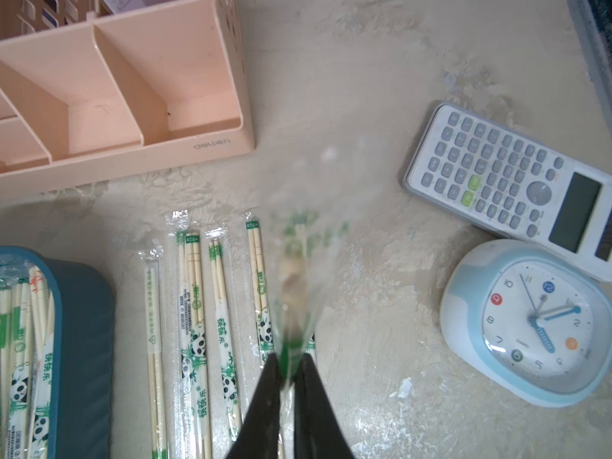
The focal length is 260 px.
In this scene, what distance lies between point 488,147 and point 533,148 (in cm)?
3.5

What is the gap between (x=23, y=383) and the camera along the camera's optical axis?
20.6 cm

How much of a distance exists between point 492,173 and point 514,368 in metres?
0.139

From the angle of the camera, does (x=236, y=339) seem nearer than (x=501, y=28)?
Yes

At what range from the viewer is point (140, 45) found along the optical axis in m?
0.184

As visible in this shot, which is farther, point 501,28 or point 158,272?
point 501,28

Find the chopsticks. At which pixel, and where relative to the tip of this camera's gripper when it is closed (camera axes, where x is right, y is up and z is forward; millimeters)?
(196, 318), offset (-91, -23, 126)

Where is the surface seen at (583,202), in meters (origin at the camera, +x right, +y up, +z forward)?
(0.222, 0.021, 0.224)

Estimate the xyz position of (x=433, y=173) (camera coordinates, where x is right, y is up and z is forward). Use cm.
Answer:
(10.8, 4.5, 23.0)

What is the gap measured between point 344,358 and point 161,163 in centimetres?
23.2

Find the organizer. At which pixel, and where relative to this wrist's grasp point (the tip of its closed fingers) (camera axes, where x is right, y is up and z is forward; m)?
(85, 80), offset (-0.177, 0.166, 0.105)

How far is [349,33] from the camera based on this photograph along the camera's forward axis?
0.267 m

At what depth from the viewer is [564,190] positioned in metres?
0.225

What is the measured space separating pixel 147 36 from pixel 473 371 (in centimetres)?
35.1

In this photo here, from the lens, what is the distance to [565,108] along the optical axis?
0.836ft

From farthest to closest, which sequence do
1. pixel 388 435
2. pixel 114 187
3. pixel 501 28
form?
1. pixel 501 28
2. pixel 114 187
3. pixel 388 435

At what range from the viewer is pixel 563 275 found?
0.664 ft

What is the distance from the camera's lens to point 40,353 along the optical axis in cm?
20.6

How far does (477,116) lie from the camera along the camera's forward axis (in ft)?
0.782
